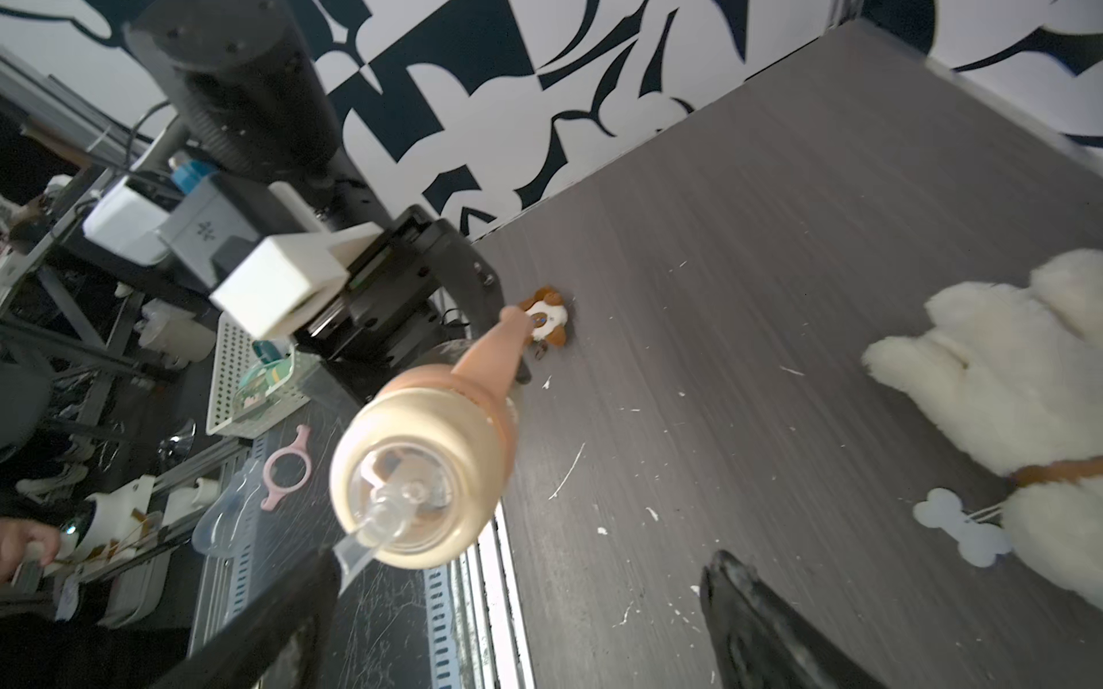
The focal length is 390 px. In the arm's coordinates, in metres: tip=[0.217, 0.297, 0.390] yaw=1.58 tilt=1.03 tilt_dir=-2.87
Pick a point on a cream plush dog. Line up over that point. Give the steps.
Cream plush dog: at (971, 376)
Going straight down, the gripper lands at: (679, 579)
Error right in the picture ≈ 0.255 m
Error up in the picture ≈ 0.136 m
Picture right, in the arm's axes = (cos(yaw), sin(yaw)) = (cos(1.58), sin(1.58)) = (-0.009, 1.000)
Picture up, in the arm's axes = (-sin(yaw), cos(yaw)) = (-1.000, -0.009)
Move = error right × picture right + error up × picture up = 0.255 × (-0.009, 1.000) + 0.136 × (-1.000, -0.009) = (-0.138, 0.254) m
Target = tip + move = (0.217, 0.297) + (-0.138, 0.254) = (0.079, 0.551) m
Distance to move = √((-0.138)² + 0.254²) = 0.289 m
Lined up to begin with (within 0.02 m)? 0.289 ≥ 0.02, so no
